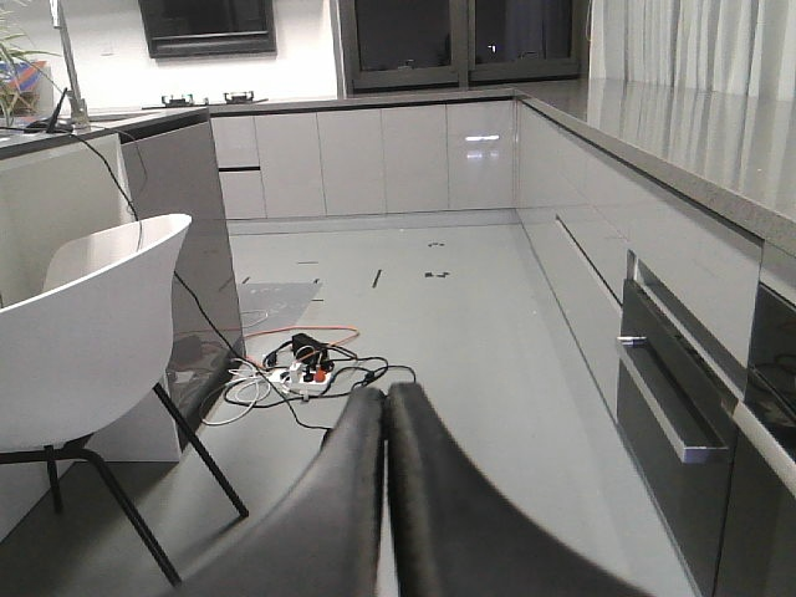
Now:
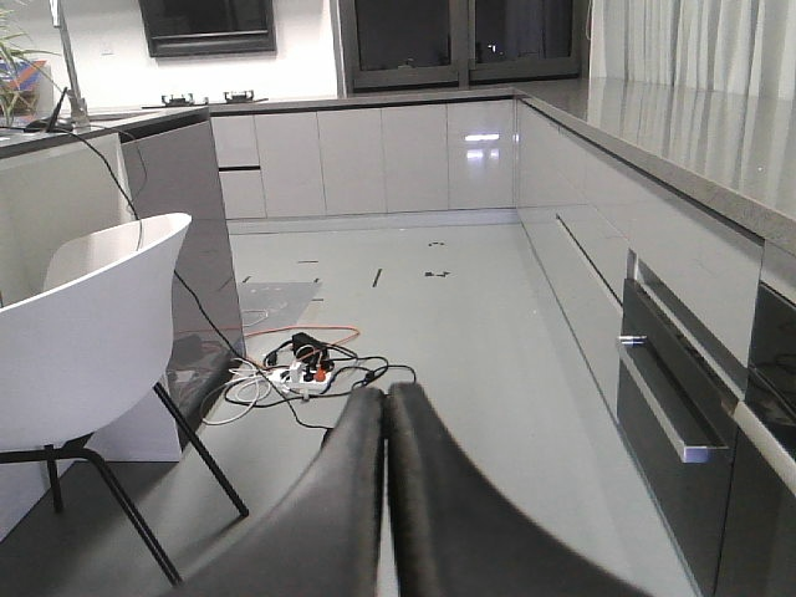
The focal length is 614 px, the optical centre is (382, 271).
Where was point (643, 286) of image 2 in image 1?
[643, 287]
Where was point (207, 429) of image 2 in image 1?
[206, 430]
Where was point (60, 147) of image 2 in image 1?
[60, 148]
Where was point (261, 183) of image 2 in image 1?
[261, 183]
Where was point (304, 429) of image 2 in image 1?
[303, 430]
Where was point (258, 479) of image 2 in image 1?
[257, 480]
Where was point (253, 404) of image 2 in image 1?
[252, 405]
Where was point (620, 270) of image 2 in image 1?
[619, 271]
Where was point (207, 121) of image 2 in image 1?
[207, 121]
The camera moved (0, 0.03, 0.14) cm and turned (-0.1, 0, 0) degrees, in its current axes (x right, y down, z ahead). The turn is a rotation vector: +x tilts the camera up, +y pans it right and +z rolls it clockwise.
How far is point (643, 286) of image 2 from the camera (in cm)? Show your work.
Same point in image 1: (643, 287)
Lens distortion: small
Without the rotation = (643, 287) rotated by (0.1, 0, 0) degrees = (643, 286)
Shift in x = 643 - 643 = 0 px, too small to triangulate
Depth by eye ~ 122.0 cm
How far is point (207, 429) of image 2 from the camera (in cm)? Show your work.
Same point in image 1: (206, 430)
Lens distortion: small
Without the rotation = (206, 430) rotated by (0.1, 0, 0) degrees = (206, 429)
Shift in x = 206 - 207 = -1 px, too small to triangulate
Depth by eye ~ 190.5 cm
